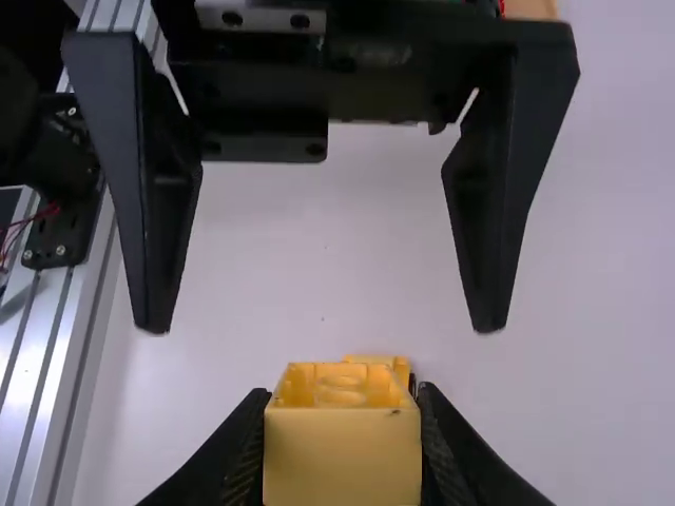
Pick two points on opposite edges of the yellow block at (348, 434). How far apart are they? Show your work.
Actual size ≈ 3.0 cm
Edge pixels: (265, 434), (419, 434)
Size in the image = 419 − 265 = 154 px
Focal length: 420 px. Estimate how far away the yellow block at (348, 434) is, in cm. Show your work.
Distance from the camera = focal length × actual size / size in the image = 420 × 3.0 / 154 = 8.2 cm
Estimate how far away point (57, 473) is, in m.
0.349
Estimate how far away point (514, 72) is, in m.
0.113
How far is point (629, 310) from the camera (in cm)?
30.1
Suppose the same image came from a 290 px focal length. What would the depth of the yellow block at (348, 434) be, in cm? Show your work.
Distance from the camera = focal length × actual size / size in the image = 290 × 3.0 / 154 = 5.6 cm
